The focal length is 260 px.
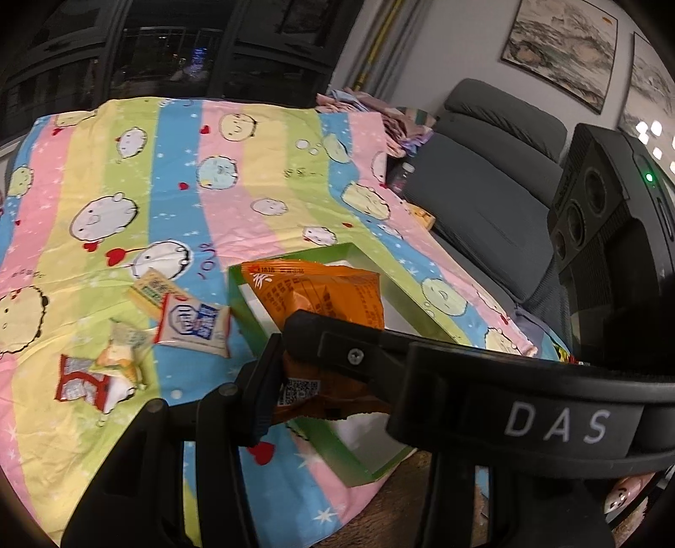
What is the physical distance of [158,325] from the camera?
0.243 metres

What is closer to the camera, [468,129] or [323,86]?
[468,129]

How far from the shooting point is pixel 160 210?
0.431 metres

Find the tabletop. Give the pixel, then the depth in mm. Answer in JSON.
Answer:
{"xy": [177, 168], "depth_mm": 495}

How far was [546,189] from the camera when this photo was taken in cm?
68.6

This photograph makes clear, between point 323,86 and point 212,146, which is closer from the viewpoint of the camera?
point 212,146

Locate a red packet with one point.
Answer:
(85, 382)

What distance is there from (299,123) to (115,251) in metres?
0.594

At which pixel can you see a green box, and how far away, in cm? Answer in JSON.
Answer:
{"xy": [338, 447], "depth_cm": 17.6}

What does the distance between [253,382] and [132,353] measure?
9.18 inches

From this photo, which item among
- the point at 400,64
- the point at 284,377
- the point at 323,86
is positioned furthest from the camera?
the point at 323,86

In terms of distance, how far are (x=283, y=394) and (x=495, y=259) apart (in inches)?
32.56

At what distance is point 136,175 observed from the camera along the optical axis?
0.428 meters

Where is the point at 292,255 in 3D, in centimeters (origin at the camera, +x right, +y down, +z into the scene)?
(-6.2, -2.7, 34.7)

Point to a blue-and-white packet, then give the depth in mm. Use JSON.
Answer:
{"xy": [192, 323], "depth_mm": 266}

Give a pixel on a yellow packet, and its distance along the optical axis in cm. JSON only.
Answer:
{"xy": [148, 291], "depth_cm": 27.4}

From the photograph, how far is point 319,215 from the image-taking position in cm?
60.5

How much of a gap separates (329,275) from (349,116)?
83.3 centimetres

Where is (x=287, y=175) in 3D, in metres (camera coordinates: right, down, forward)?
(-0.138, -0.275, 0.661)

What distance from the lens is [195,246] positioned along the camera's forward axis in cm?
39.2

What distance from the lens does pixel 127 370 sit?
19.0cm

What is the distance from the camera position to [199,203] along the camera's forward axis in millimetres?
489
